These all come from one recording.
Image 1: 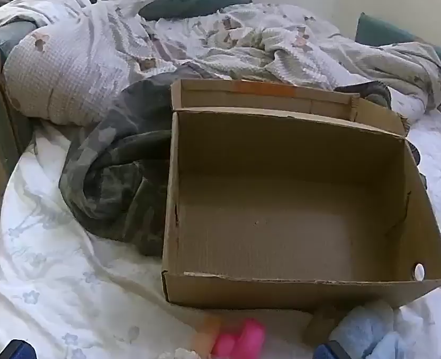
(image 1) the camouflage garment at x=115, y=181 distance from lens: 381 millimeters
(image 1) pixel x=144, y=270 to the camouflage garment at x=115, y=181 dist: 116 millimeters
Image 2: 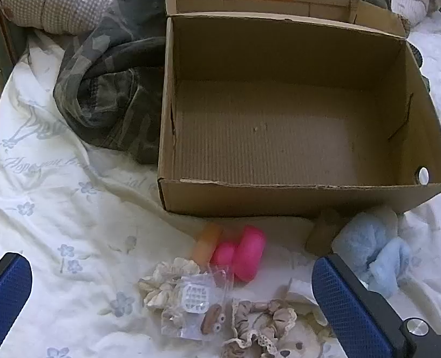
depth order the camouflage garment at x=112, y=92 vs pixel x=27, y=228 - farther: The camouflage garment at x=112, y=92
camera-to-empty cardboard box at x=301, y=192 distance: 260 millimeters
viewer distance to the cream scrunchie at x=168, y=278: 270 millimeters
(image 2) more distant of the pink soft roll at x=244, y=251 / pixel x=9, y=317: The pink soft roll at x=244, y=251
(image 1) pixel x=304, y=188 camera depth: 428 millimeters
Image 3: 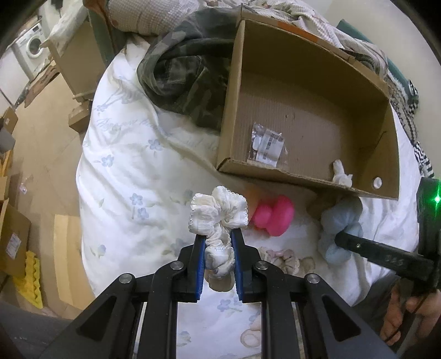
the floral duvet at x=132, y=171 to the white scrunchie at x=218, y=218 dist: 138 millimeters
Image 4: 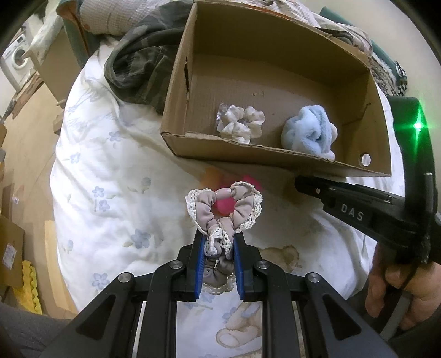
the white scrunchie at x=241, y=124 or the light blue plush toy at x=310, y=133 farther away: The white scrunchie
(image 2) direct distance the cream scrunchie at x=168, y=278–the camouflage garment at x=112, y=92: 223 millimeters
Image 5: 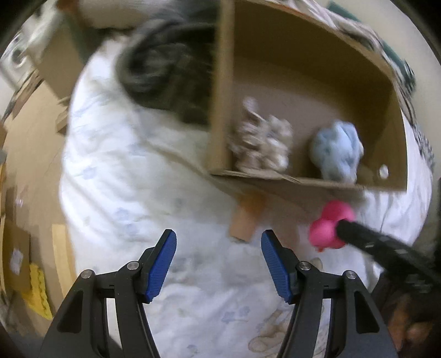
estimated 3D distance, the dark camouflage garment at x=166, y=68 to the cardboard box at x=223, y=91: 126 millimeters
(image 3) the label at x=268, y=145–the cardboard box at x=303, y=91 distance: 145 millimeters
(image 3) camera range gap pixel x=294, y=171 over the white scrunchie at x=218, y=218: 112 millimeters
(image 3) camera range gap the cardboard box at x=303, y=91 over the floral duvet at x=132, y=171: 47 millimeters
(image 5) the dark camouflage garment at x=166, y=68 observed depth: 159 millimeters
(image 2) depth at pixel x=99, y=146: 372 millimeters
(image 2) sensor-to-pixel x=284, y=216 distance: 330 millimeters
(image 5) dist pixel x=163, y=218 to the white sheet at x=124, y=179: 62 millimeters
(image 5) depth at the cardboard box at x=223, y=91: 91 millimeters
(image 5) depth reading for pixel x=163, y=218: 164 millimeters
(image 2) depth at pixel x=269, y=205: 298 millimeters
